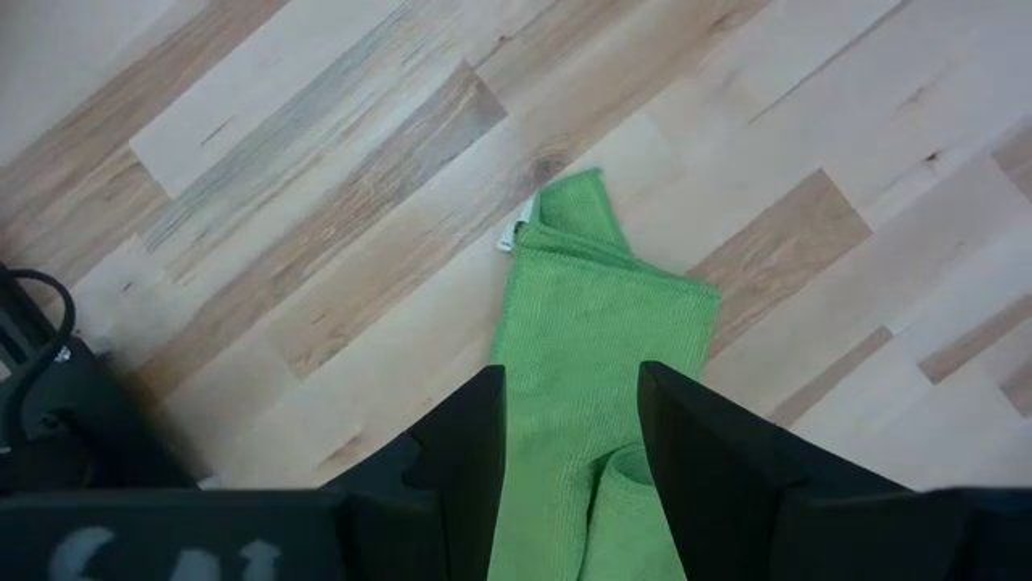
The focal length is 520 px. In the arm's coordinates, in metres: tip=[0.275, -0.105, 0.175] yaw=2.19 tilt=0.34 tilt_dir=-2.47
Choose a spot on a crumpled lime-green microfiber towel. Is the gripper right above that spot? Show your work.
Crumpled lime-green microfiber towel: pixel (589, 355)
Where the gripper would land: (546, 327)
Error right in the picture: about 0.023 m
Error up in the picture: about -0.015 m
Picture right, in the arm's axes = (cos(yaw), sin(yaw)) = (cos(2.19), sin(2.19)) = (-0.580, 0.814)
Picture up, in the arm's axes = (-sin(yaw), cos(yaw)) = (-0.814, -0.580)
Move = error right * picture right + error up * picture up = 0.023 * (-0.580, 0.814) + (-0.015) * (-0.814, -0.580) = (-0.001, 0.027) m
New position = tip + move = (0.275, -0.105) + (-0.001, 0.027) = (0.274, -0.078) m
Length of the move = sqrt((-0.001)^2 + 0.027^2) = 0.027 m
Lined up (within 0.02 m)? 0.027 >= 0.02, so no
